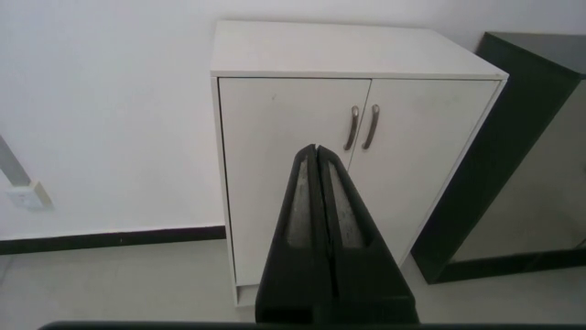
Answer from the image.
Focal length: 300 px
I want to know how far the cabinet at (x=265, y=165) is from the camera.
45.4 centimeters
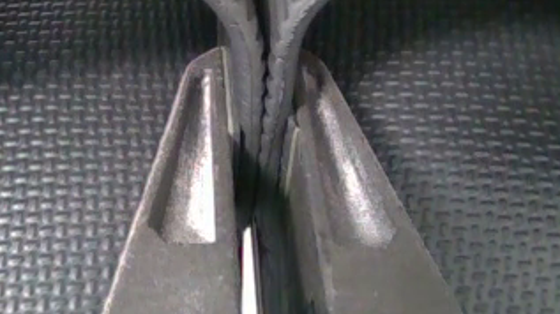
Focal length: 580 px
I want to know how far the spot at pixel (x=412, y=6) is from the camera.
15.2 centimeters
